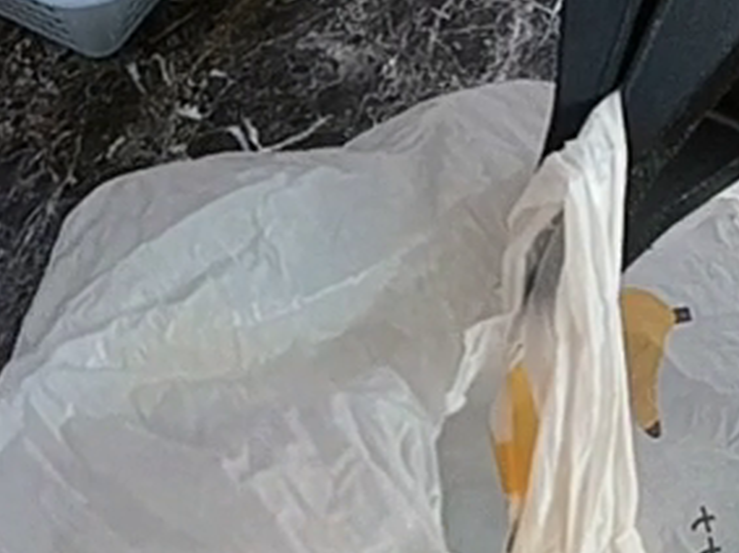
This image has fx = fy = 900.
Say whether pixel (646, 267) is located less than 580 millimetres from the camera that shot this. True or false?
Answer: true
Say whether pixel (507, 348) is located less than 110 millimetres from the camera that shot this. True or false?
Answer: false
Say whether pixel (690, 324) is located less than 400 millimetres from the camera that shot this. True or false?
Answer: true
Say whether pixel (544, 426) is located less than 100 millimetres from the camera that shot this. True or false?
Answer: false
Say whether pixel (620, 144) is located less than 64 millimetres from the camera that shot this. True or false?
Answer: false
Say whether pixel (541, 32) is located less than 900 millimetres from the camera that shot this. True or false?
Answer: true
